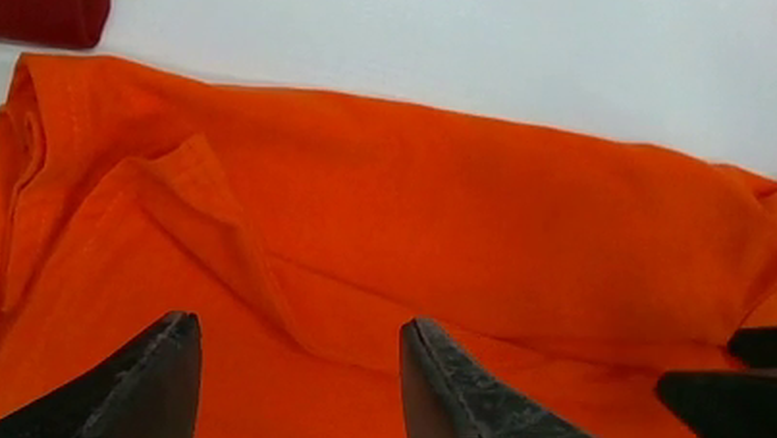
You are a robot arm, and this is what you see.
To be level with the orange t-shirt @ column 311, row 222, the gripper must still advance 13.8 centimetres.
